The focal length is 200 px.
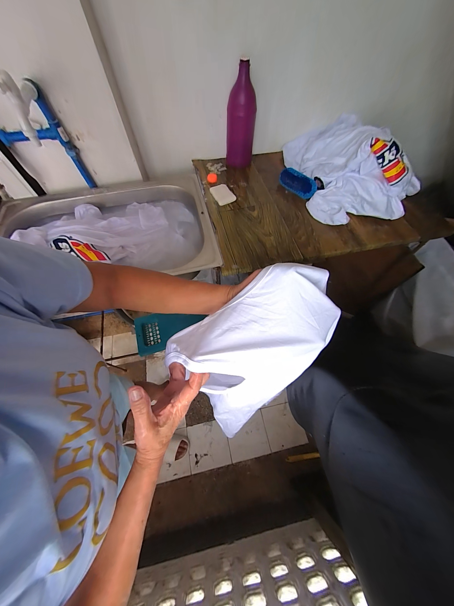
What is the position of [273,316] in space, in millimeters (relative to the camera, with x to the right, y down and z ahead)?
(68, 20, 303)

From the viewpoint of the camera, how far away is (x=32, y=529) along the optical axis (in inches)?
5.53

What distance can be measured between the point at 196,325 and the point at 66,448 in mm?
194

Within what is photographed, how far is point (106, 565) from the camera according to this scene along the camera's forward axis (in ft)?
0.762

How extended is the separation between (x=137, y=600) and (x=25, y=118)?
1.362 m

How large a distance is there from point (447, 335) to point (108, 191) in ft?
4.043

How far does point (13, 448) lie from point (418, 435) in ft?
1.561

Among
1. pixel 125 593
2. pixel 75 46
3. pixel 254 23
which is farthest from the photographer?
pixel 75 46

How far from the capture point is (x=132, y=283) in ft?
1.110

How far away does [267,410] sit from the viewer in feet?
3.644

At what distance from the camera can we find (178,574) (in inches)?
28.46

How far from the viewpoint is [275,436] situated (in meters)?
1.058

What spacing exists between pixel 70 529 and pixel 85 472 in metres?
0.038

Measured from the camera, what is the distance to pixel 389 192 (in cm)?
57.2

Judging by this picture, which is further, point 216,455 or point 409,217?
point 216,455

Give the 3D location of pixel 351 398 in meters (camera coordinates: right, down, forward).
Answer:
(0.227, 0.174, 0.375)

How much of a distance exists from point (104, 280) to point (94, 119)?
0.515 meters

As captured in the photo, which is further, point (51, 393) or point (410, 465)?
point (410, 465)

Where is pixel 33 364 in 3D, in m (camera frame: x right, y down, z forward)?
(-0.171, 0.054, 0.181)

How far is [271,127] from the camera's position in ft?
2.603

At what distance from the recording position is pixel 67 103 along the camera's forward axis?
502 mm

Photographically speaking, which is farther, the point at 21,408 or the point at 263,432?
the point at 263,432

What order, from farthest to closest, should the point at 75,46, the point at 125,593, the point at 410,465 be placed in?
the point at 75,46 > the point at 410,465 > the point at 125,593
